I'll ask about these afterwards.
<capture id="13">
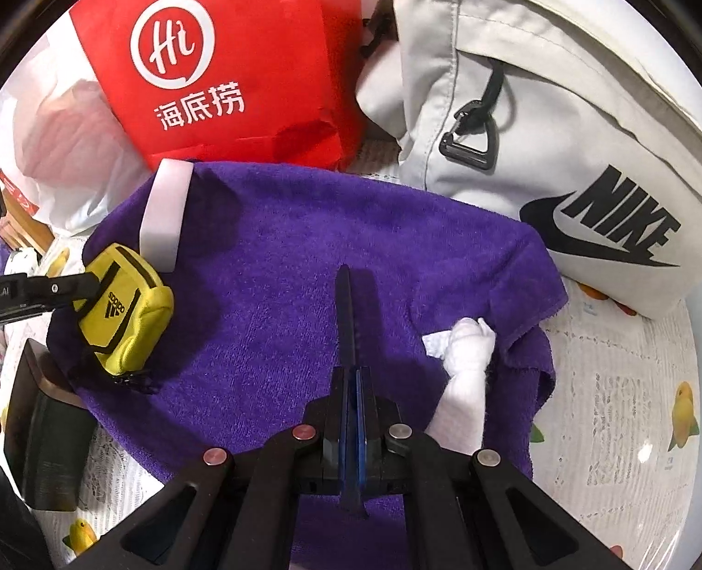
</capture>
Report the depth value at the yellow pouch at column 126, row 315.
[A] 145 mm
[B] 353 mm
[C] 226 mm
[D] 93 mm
[A] 145 mm
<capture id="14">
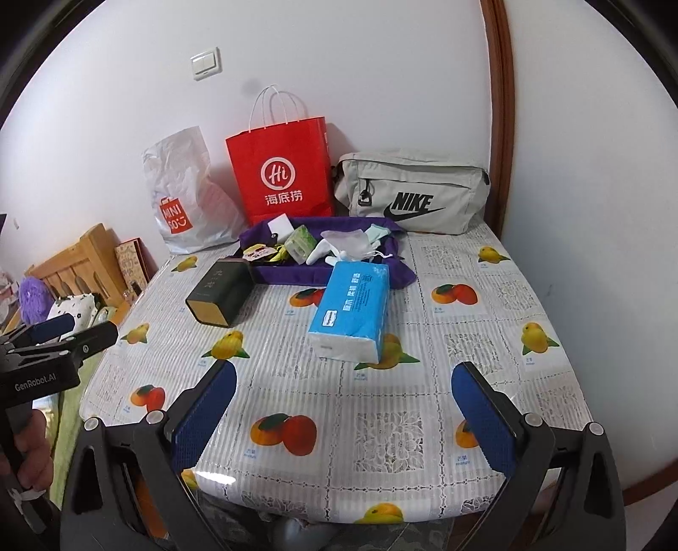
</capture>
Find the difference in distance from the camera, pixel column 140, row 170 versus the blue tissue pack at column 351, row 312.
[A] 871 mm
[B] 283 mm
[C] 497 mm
[B] 283 mm
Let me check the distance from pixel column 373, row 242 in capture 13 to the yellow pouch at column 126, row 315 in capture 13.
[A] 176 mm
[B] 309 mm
[A] 176 mm
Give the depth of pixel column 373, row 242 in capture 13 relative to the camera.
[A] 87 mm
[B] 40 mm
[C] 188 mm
[C] 188 mm
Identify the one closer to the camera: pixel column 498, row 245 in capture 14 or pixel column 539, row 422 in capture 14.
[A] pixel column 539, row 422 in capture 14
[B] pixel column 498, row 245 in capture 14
[A] pixel column 539, row 422 in capture 14
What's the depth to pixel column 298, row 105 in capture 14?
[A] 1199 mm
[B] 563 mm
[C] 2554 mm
[B] 563 mm
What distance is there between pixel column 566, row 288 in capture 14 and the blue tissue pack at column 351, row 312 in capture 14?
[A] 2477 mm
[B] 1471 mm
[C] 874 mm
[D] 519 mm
[D] 519 mm
